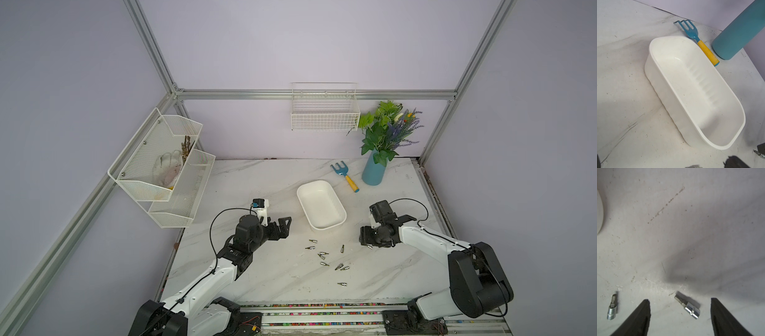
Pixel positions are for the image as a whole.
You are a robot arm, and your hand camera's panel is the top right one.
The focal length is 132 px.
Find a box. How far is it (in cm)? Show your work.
Location: (663, 94)
Edge pixels: (661, 37), (728, 147)
Size in the image = sqrt((728 - 661)^2 + (147 - 37)^2) = 129 px
Real size ≈ 24.4 cm
Distance from the camera = focal length * real size / size in the image = 132 * 24.4 / 129 = 25.0 cm
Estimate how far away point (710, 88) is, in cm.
35.3
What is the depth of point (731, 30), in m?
0.459
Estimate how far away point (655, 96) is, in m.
0.290
